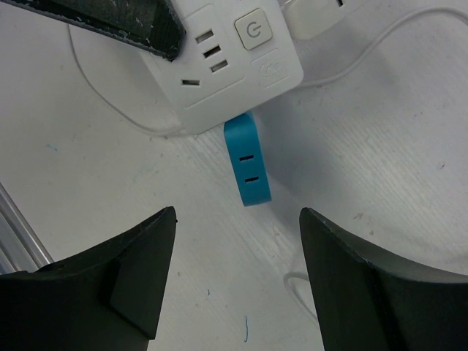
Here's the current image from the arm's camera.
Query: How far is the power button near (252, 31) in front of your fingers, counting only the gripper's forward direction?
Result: 0.032 m
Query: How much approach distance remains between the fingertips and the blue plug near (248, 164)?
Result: 0.010 m
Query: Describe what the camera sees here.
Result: Two dark gripper fingers reach in from the bottom of the view over a pale, slightly marked surface. Between and beyond them are a small blue object and a white power strip with slots and a button, with thin white cables nearby. A black object reaches in from the top left, over part of the white strip.
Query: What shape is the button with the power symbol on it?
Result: It's roughly square with rounded corners.
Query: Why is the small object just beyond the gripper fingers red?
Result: It isn't red; it's blue.
